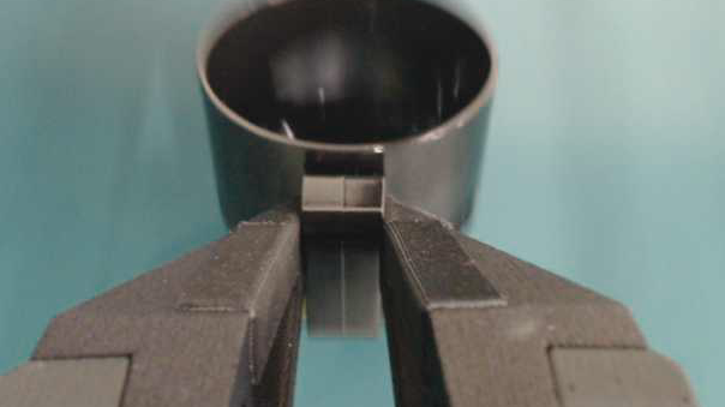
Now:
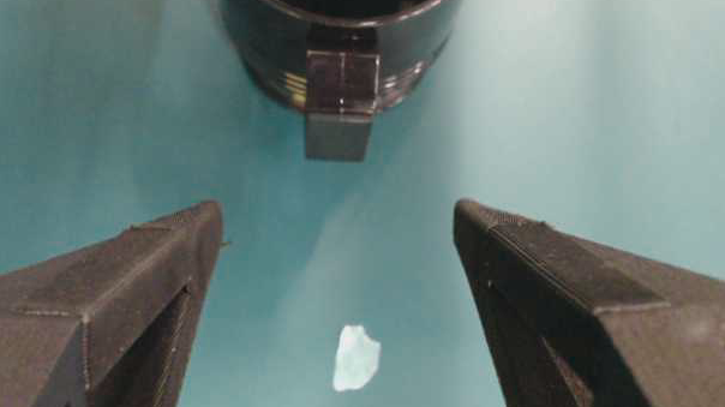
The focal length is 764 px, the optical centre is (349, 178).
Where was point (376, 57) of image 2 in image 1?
moved
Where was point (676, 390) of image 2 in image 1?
on the gripper
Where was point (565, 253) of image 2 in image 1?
on the gripper
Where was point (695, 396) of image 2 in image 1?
on the gripper
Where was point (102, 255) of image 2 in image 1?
on the gripper
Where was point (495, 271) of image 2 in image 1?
on the gripper
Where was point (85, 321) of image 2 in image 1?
on the gripper
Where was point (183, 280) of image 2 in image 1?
on the gripper
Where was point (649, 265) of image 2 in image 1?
on the gripper
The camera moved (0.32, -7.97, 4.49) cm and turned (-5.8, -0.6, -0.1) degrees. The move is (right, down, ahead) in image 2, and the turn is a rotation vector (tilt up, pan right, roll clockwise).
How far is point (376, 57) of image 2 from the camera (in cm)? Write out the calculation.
In image 1: it moved, so can't triangulate
Estimated depth: about 16.9 cm
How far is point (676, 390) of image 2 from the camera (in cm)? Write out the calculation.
In image 1: it moves with the camera, so can't triangulate
Estimated depth: about 8.5 cm
